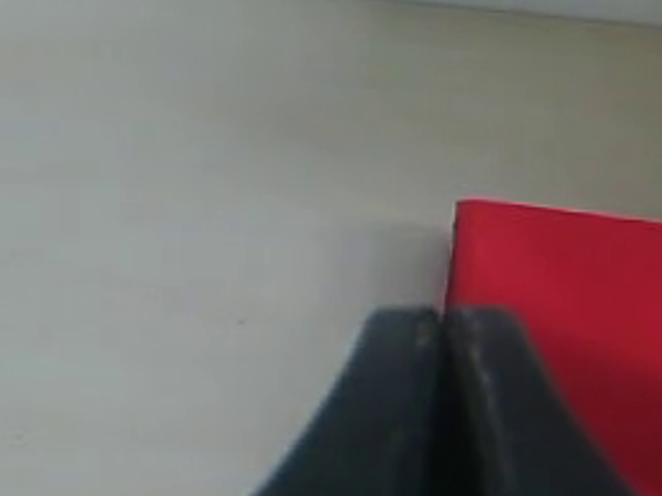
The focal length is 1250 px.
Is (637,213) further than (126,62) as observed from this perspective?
No

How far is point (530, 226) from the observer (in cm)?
48.6

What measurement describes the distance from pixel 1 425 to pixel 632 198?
27.1 cm

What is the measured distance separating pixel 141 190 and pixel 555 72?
227 mm

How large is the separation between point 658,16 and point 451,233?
0.25 meters

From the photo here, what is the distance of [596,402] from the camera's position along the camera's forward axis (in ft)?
1.35

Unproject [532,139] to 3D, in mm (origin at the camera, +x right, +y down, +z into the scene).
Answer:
(92, -49, 570)

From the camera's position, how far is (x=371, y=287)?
474 mm

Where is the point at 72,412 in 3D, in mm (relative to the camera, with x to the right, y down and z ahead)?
(-81, 50, 420)

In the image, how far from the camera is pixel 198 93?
1.944 feet

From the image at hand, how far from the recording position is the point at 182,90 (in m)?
0.59

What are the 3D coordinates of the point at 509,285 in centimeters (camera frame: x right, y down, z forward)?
(6.5, 1.4, 45.8)

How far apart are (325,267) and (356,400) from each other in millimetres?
386

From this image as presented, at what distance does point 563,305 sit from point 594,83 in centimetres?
20.7

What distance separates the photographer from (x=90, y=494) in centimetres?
39.4

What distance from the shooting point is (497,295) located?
43.0 centimetres

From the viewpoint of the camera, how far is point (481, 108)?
59.4 cm

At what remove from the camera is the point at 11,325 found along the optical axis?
45.3cm
